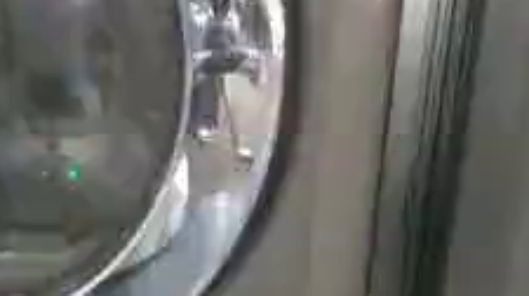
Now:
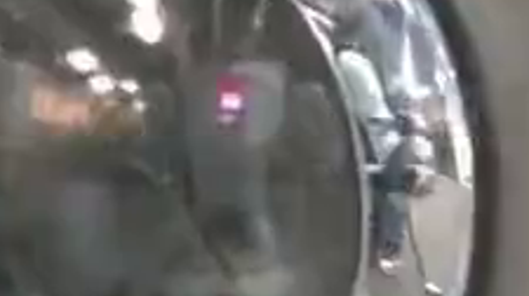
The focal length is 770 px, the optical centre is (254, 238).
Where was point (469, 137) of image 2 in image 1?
[283, 19]
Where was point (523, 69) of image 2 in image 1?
out of view
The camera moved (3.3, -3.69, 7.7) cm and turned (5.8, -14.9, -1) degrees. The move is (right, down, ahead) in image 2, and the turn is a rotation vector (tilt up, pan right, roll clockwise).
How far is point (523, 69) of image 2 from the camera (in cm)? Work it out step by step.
Same point in image 1: out of view, so can't triangulate
Depth by eye ≈ 44.7 cm
